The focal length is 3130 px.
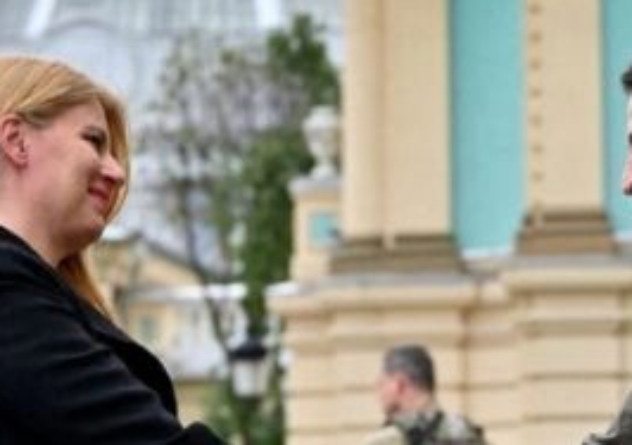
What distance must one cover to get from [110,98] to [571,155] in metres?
19.9

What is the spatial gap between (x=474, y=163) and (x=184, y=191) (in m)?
26.7

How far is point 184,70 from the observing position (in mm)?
52288

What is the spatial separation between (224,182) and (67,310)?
44630 mm

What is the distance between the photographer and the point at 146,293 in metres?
53.7

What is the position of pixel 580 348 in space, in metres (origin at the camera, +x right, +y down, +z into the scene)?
(2.10, 1.00, 24.72)

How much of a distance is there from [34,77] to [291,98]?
46.2 meters

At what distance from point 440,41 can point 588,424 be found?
11.2ft

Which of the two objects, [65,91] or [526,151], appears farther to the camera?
[526,151]

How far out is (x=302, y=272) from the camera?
29.3 metres

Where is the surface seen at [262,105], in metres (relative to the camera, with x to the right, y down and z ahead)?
(-0.88, -1.92, 51.54)

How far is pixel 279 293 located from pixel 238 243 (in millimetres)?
20939

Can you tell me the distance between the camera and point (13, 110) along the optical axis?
494cm

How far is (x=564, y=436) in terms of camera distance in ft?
80.8

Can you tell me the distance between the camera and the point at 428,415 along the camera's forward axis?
1254 cm

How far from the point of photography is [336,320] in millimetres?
26442

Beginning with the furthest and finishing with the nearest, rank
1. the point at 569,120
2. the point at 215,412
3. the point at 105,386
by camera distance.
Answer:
the point at 215,412
the point at 569,120
the point at 105,386

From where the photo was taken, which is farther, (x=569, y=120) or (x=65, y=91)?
(x=569, y=120)

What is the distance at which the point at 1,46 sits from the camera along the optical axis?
7765 cm

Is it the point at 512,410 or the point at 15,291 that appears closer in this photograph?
the point at 15,291

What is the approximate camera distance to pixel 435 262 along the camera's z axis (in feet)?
84.7

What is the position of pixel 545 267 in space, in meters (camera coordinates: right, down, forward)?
(1.81, 0.36, 24.68)

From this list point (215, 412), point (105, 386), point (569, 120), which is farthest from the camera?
point (215, 412)
